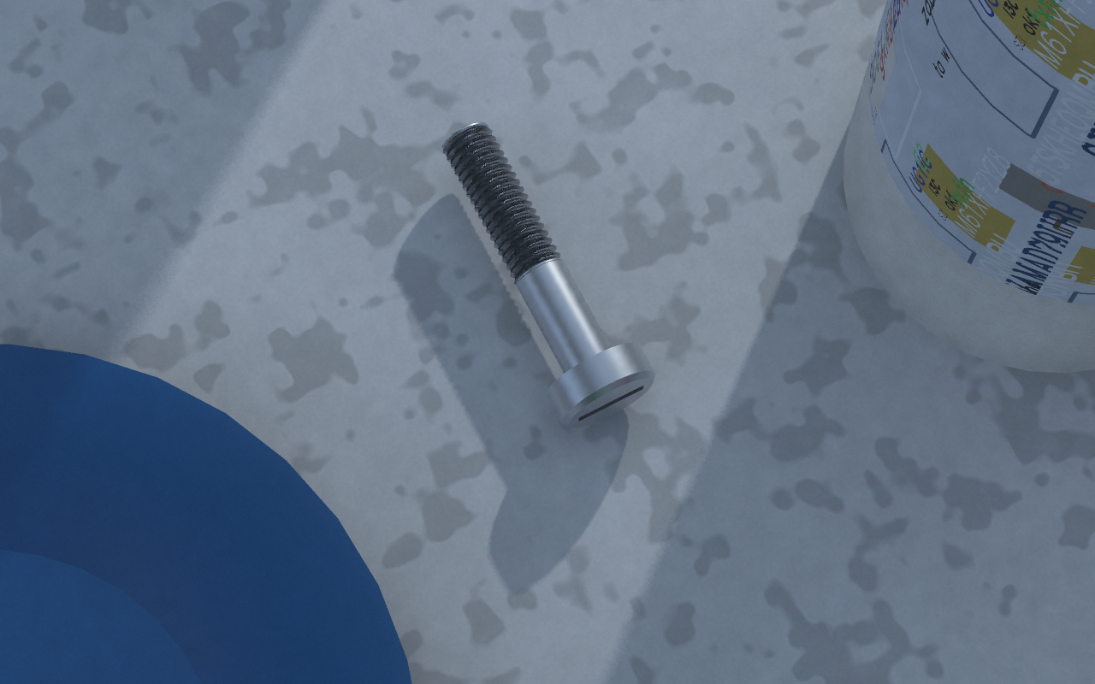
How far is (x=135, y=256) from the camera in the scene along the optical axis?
43.8 centimetres

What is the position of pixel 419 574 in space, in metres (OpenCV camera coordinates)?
(-0.023, 0.042, 0.420)

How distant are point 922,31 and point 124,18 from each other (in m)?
0.170

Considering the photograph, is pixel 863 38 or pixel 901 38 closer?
pixel 901 38

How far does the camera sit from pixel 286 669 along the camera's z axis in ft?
1.325

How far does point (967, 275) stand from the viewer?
0.399 meters

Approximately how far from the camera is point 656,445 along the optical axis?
426 mm

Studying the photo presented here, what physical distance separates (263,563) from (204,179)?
78 mm

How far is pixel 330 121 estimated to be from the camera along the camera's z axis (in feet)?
1.462

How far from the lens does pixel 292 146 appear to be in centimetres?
44.4

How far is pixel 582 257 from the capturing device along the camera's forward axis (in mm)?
437

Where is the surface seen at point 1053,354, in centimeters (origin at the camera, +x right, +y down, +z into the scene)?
(9.0, 0.2, 42.0)

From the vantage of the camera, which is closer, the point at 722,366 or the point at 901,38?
the point at 901,38

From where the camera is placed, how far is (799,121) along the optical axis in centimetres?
44.5

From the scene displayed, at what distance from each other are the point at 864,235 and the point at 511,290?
0.215ft

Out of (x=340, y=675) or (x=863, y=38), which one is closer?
(x=340, y=675)

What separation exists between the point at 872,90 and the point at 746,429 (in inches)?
2.66
